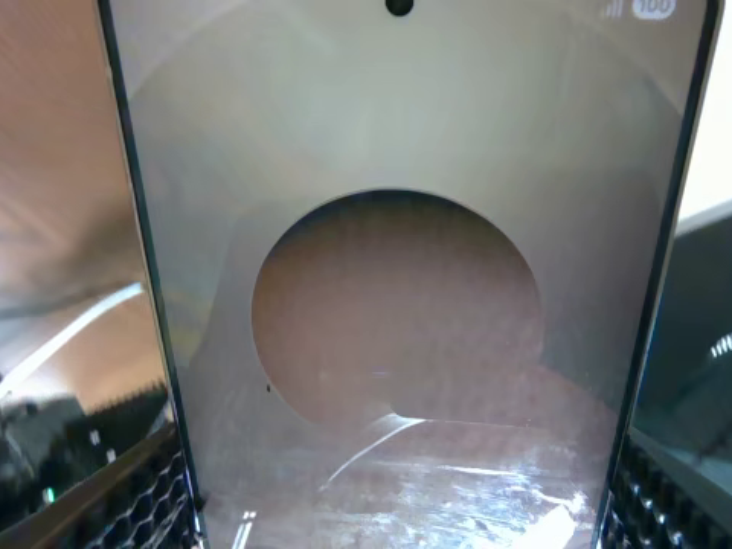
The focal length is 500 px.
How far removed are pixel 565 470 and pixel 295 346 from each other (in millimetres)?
56

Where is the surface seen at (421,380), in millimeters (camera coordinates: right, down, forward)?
(10, 19, 90)

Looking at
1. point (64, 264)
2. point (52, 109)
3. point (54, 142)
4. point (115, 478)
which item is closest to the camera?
point (115, 478)

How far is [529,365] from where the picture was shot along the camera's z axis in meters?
0.086

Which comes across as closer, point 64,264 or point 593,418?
point 593,418

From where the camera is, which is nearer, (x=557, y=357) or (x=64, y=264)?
(x=557, y=357)

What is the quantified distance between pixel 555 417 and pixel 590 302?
0.023 meters

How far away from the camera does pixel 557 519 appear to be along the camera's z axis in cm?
9.3

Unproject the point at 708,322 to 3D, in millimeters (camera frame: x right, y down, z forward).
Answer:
(445, 63, 601)

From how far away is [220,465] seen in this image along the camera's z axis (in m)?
0.098

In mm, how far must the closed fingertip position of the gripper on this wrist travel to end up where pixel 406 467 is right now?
3

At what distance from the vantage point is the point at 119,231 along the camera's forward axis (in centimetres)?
54.8

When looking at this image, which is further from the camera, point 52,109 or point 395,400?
point 52,109

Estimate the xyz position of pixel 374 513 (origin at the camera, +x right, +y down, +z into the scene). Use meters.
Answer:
(0.002, 0.048, 0.099)

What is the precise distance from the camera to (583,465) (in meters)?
0.089

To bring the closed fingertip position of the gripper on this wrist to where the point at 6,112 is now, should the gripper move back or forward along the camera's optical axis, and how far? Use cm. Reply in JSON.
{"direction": "forward", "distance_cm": 22.9}

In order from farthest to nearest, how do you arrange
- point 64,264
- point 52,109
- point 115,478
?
point 64,264 > point 52,109 > point 115,478

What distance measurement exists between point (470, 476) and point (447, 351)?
0.026m

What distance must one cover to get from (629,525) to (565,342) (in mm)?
37

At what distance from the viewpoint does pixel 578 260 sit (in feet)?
0.258

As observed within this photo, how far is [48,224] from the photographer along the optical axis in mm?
457

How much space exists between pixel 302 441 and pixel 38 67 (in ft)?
1.052

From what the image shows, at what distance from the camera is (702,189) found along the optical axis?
487mm

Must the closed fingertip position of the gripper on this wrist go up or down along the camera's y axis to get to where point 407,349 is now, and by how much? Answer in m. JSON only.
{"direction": "up", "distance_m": 0.020}

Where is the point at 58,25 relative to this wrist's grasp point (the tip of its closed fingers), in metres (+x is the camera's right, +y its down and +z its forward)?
(-0.179, -0.174, 0.198)

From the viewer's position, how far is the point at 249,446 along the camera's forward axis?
9.6cm

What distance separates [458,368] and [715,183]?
51.9cm
